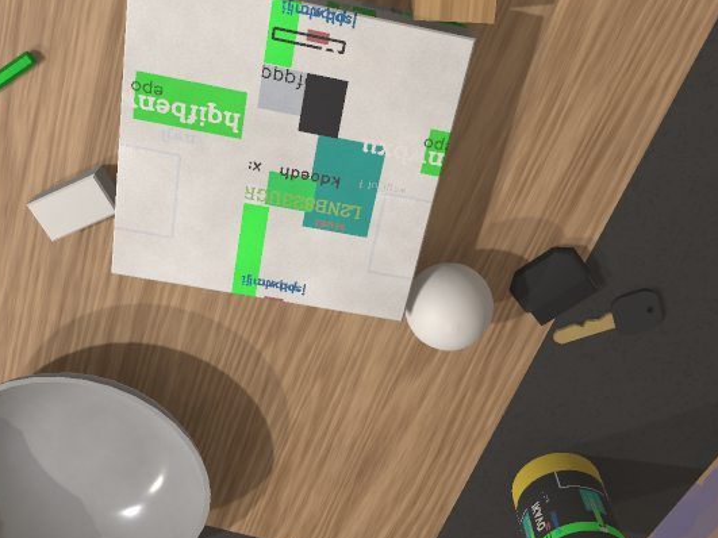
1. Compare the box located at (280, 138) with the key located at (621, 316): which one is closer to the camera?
box
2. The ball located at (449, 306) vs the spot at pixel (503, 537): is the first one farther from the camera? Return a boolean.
False
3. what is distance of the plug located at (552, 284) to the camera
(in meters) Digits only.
0.388
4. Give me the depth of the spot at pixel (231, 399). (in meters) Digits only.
0.429
